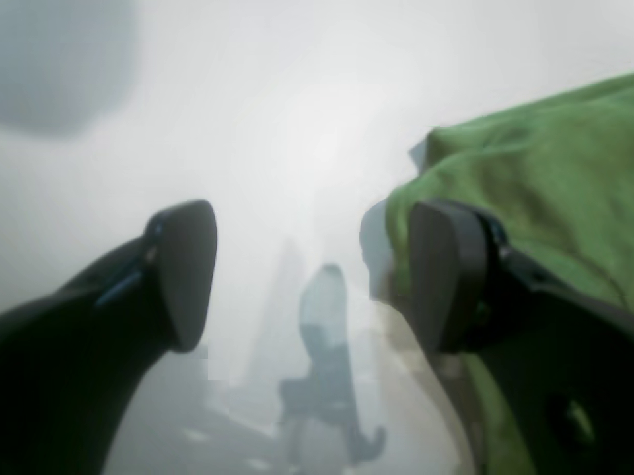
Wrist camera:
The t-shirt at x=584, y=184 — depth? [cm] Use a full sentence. The depth of the t-shirt at x=584, y=184 is 16.1 centimeters.
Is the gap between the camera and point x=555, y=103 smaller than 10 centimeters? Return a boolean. False
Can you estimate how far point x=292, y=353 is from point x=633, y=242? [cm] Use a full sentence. The estimated distance from point x=292, y=353 to point x=633, y=242 is 16.9 centimeters.
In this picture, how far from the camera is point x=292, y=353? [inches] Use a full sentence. Point x=292, y=353 lies at roughly 7.1 inches from the camera.
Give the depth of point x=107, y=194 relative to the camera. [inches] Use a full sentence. From where the picture was taken, point x=107, y=194 is about 6.8 inches away.
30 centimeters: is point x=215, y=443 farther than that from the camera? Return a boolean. False
